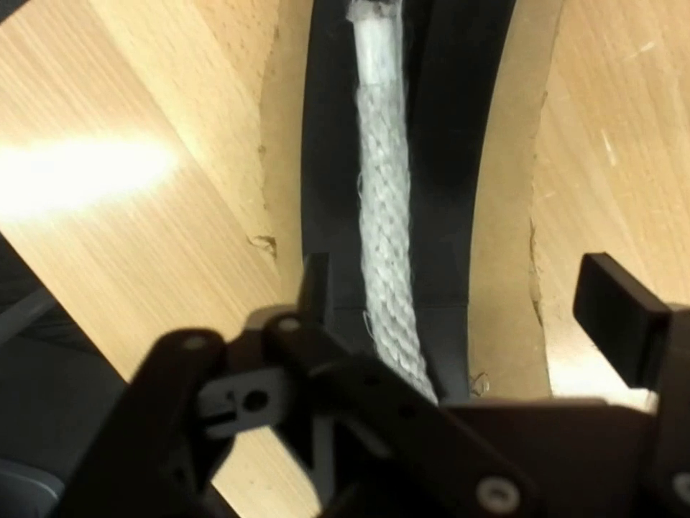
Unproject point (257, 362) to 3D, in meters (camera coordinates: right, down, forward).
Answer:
(-0.018, 0.022, 0.113)

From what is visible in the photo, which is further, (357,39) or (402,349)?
(402,349)

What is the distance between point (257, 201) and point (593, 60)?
0.174m

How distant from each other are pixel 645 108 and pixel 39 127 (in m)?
0.299

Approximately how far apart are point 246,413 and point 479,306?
0.426 ft

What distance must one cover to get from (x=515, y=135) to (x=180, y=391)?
148mm

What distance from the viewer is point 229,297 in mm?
303

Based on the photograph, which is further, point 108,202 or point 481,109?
point 108,202

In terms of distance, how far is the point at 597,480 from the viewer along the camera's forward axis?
0.079 meters

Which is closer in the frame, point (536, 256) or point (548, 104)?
point (548, 104)

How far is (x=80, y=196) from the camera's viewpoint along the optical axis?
292mm

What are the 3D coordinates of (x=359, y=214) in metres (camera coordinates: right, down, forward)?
(0.005, -0.016, 0.187)

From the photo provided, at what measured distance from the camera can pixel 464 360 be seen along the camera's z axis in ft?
0.699

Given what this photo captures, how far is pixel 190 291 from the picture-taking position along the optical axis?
306mm

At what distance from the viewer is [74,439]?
3.960 ft

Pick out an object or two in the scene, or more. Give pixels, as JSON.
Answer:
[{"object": "rope", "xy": [385, 216]}]

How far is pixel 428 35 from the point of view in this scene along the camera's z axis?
0.164 metres

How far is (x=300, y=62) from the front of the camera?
0.188m
